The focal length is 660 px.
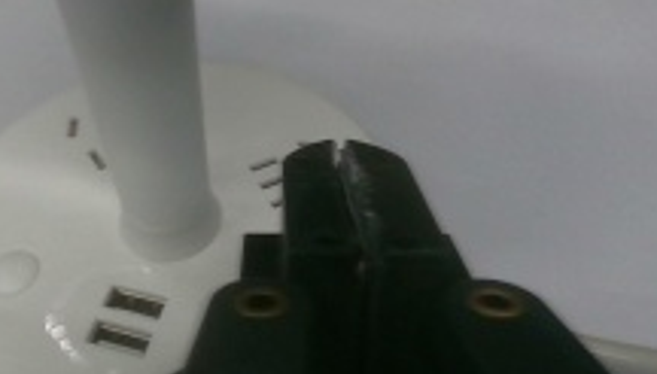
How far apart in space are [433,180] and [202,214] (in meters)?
0.089

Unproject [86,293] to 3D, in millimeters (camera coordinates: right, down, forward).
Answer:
(-55, 24, 146)

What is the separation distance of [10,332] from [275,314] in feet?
0.315

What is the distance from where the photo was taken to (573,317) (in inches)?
7.38

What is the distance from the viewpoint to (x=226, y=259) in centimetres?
15.3

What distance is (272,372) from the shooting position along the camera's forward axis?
62 mm

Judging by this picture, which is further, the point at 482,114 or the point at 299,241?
the point at 482,114

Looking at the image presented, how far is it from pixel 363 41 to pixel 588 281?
116 millimetres

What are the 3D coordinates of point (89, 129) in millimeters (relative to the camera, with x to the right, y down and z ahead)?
(-65, -16, 175)

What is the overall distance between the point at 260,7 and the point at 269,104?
0.089 m

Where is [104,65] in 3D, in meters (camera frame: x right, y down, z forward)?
(-0.038, -0.021, 0.110)

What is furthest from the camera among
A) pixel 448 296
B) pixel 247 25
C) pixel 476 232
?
pixel 247 25

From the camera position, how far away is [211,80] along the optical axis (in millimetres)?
190

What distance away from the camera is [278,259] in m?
0.086

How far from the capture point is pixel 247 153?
17.4 cm

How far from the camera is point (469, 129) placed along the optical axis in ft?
0.745

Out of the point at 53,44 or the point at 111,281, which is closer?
the point at 111,281

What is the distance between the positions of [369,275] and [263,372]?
20 millimetres

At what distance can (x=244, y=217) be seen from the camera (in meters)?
0.161

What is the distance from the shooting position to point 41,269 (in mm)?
149

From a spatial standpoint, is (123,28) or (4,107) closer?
(123,28)

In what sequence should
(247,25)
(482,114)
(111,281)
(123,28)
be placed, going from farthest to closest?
(247,25)
(482,114)
(111,281)
(123,28)

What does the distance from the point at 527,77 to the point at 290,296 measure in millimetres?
195
